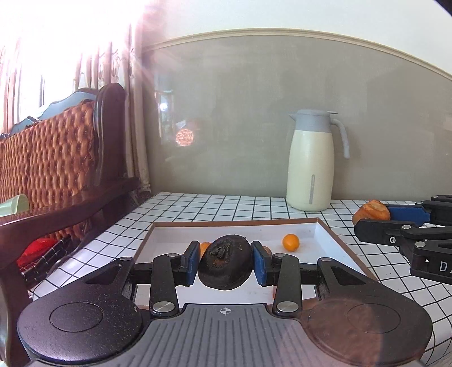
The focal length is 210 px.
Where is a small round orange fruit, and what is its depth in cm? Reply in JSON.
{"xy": [291, 242], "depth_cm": 36.5}
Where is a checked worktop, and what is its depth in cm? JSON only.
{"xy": [226, 205], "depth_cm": 60.7}
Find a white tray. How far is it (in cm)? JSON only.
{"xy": [324, 234], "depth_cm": 37.0}
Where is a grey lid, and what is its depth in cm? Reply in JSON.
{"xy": [312, 122], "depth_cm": 49.0}
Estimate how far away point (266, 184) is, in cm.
69.6
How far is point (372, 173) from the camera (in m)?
0.61
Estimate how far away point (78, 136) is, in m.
0.56
